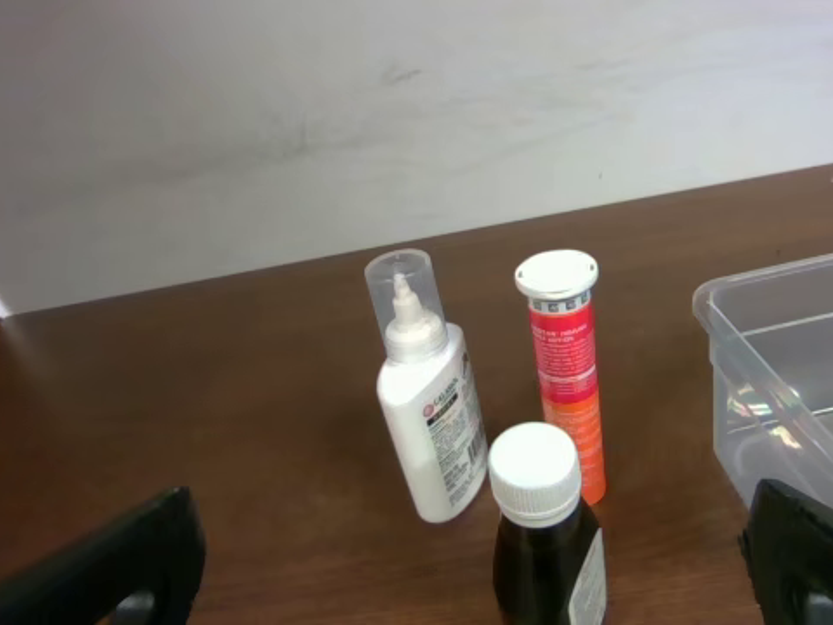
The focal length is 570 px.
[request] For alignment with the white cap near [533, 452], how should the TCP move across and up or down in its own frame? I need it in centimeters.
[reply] To line the gripper up with the white cap near [533, 452] in its own frame, it should move 1.8 cm to the right and 4.9 cm down.
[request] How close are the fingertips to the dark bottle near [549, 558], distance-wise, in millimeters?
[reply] Estimated at 103 mm.
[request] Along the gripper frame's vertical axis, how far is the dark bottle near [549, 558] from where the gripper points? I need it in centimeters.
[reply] The TCP, moving up or down in the gripper frame to center on the dark bottle near [549, 558], needs to go 8.0 cm down.
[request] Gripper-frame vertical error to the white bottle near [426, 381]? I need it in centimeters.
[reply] The TCP, moving up or down in the gripper's own frame to center on the white bottle near [426, 381], needs to go 6.6 cm down.
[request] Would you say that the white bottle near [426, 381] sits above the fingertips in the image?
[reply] Yes.
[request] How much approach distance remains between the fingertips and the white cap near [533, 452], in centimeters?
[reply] 7.4 cm from the fingertips.
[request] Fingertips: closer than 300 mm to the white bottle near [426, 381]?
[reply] Yes
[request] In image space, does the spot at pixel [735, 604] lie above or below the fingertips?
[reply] The spot at pixel [735, 604] appears below the fingertips in the shot.
